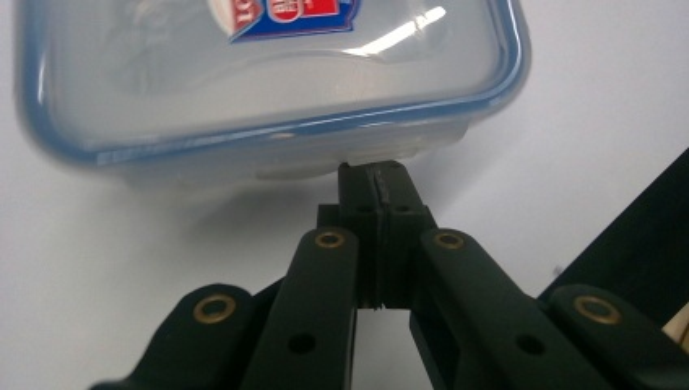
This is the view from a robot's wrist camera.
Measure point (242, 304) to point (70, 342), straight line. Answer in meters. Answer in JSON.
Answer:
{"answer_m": 0.094}
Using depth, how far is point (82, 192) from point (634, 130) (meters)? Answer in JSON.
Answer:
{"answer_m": 0.236}
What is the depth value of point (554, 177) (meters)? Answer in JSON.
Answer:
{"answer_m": 0.156}
